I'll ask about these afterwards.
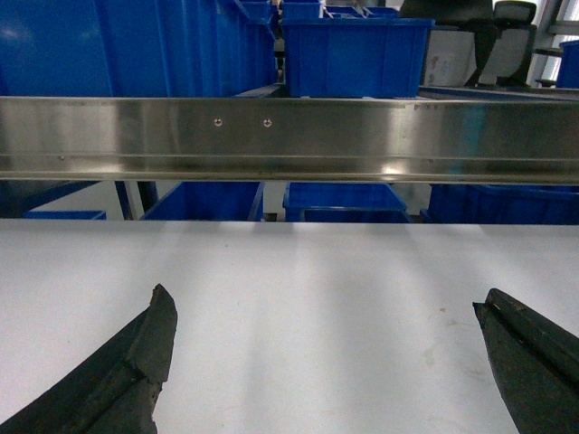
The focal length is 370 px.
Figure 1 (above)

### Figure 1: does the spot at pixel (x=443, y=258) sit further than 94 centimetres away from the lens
no

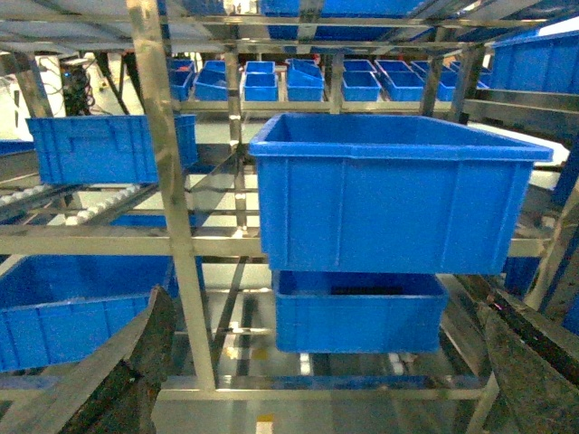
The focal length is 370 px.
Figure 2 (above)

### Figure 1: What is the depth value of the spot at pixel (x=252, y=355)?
approx. 33.2 centimetres

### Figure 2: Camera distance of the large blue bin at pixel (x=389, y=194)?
approx. 43.9 centimetres

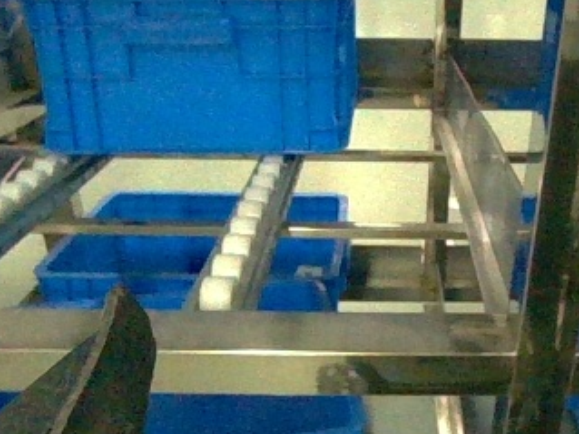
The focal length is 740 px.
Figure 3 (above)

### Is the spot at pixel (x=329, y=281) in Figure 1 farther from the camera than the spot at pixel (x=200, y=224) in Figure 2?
no

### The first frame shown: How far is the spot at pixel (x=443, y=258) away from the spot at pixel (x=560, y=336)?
approx. 41.1 centimetres

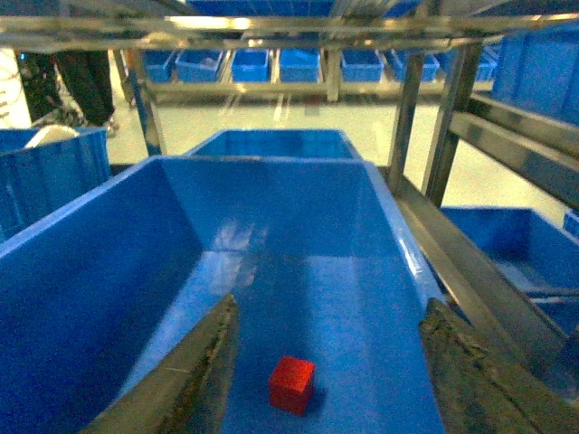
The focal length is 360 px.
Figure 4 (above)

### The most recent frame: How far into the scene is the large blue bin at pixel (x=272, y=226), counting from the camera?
approx. 61.0 centimetres

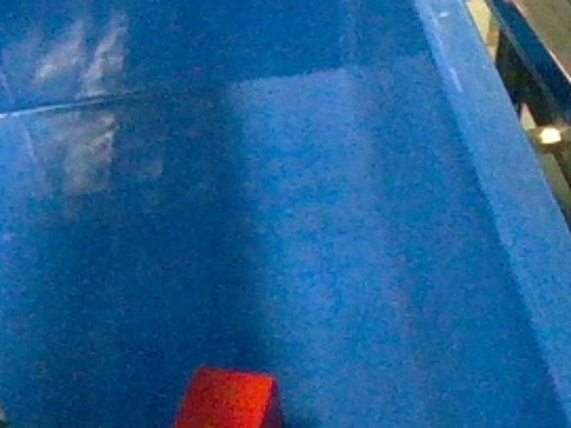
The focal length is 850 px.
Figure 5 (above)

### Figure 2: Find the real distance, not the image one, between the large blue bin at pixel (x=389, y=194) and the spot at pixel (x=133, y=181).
approx. 71.9 centimetres

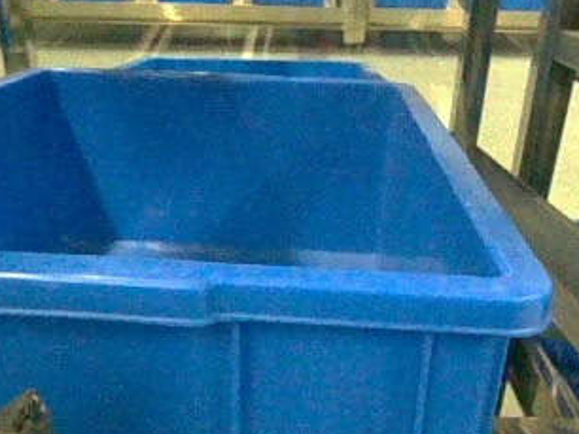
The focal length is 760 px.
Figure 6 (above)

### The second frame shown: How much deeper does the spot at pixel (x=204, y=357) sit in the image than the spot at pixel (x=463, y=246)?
approx. 30.3 centimetres

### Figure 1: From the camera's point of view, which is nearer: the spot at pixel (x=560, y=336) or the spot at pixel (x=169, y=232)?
the spot at pixel (x=560, y=336)

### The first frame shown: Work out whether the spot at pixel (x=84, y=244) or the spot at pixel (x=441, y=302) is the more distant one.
the spot at pixel (x=84, y=244)

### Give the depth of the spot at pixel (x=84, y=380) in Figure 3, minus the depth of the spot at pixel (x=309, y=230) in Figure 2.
-37.4 centimetres

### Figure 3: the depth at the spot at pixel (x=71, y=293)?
approx. 132.3 centimetres

